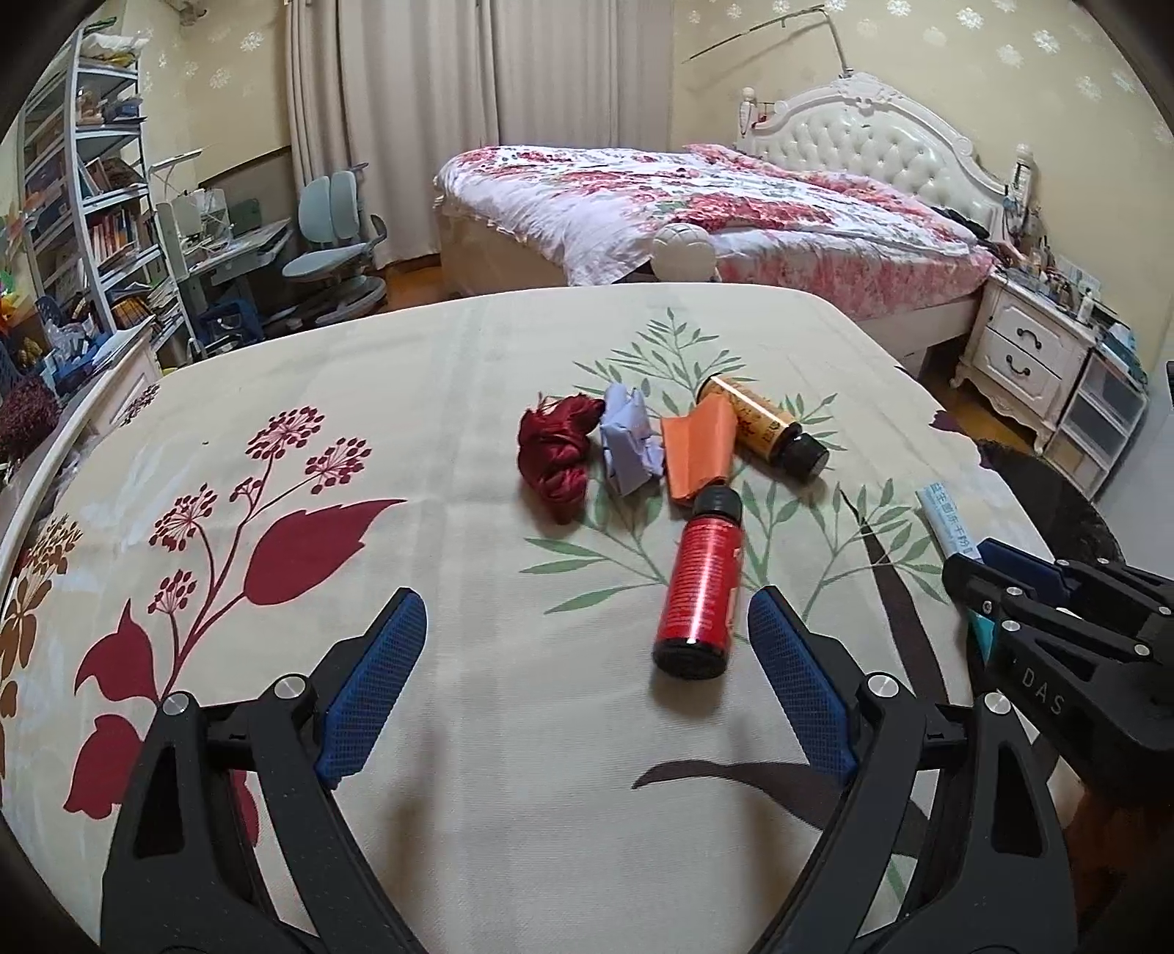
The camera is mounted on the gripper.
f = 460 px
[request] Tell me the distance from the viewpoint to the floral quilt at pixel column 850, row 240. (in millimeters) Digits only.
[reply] 752
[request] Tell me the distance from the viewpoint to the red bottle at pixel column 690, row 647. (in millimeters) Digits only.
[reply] 118
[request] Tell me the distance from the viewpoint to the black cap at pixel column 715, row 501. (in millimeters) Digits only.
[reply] 159
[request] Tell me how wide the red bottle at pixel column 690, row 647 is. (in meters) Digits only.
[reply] 0.021
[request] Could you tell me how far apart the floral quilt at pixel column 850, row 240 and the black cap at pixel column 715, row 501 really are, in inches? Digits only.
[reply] 36.6
